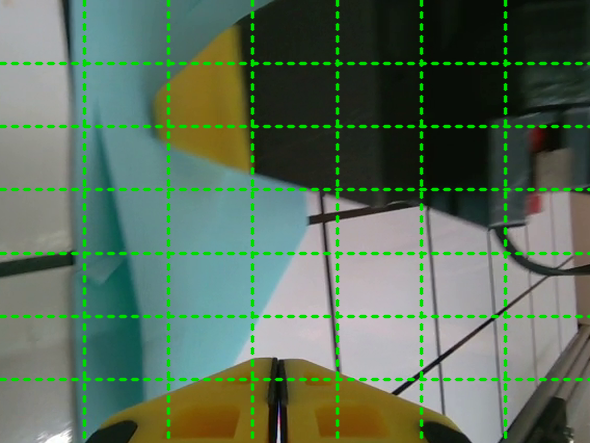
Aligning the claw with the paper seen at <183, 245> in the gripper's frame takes 0.031 metres left and 0.006 metres up.
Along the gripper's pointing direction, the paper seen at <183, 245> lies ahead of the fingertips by 0.050 metres.
